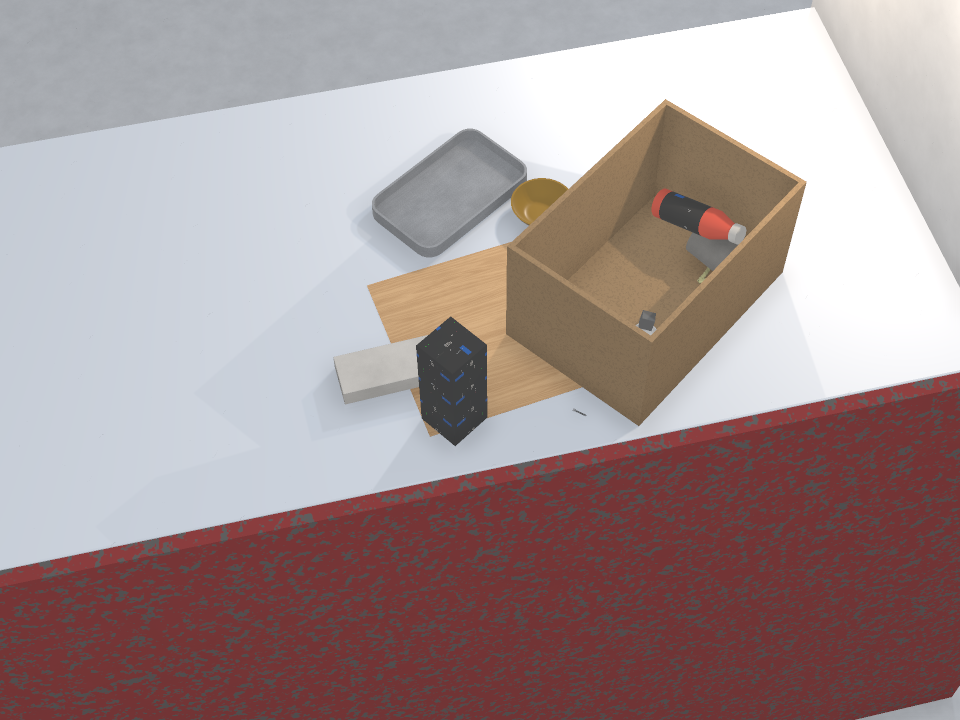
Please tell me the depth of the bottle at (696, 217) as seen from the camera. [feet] 7.5 ft
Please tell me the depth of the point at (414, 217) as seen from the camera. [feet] 8.0 ft
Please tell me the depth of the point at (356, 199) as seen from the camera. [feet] 8.1 ft
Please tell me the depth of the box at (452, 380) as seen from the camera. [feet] 6.7 ft
